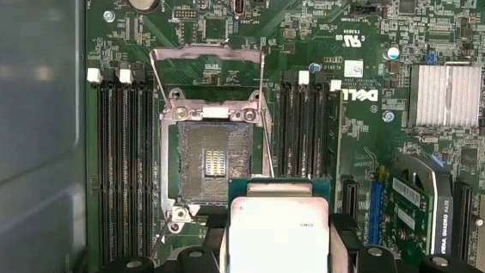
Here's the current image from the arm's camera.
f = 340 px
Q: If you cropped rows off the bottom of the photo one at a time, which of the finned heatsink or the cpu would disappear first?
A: the cpu
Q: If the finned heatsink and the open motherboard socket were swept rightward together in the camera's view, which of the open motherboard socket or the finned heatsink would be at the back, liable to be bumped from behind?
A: the open motherboard socket
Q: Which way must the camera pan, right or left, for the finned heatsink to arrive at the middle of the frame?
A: right
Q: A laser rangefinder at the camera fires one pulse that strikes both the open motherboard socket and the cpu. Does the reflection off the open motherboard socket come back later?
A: yes
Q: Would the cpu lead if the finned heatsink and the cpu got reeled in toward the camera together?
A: yes
